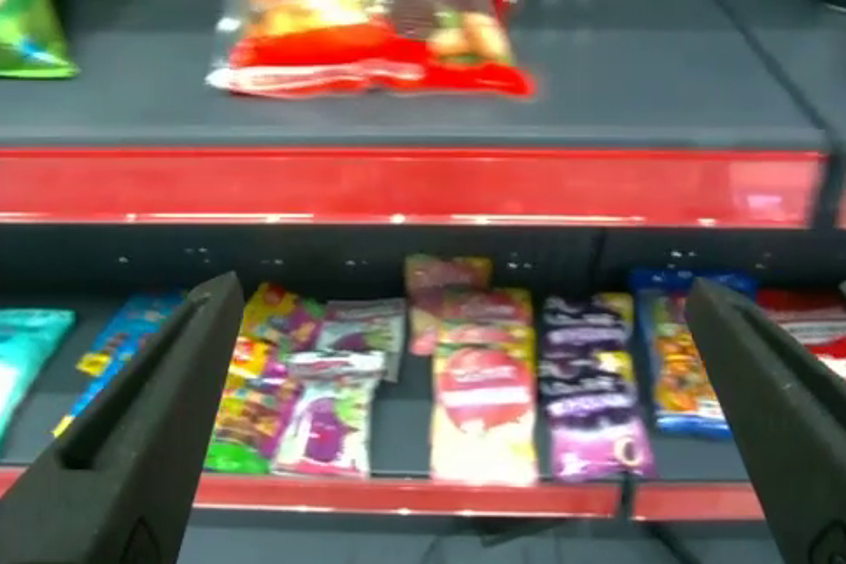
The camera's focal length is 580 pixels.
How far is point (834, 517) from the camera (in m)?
0.081
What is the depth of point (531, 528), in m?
0.972
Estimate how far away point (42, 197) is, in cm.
32.3
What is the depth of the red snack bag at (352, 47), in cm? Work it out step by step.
Actual size ≈ 16.7 cm
Opposite edges: (228, 47), (510, 47)
Apparent size = 510 - 228 = 282 px
Depth = focal length * actual size / apparent size = 580 * 16.7 / 282 = 34.3 cm
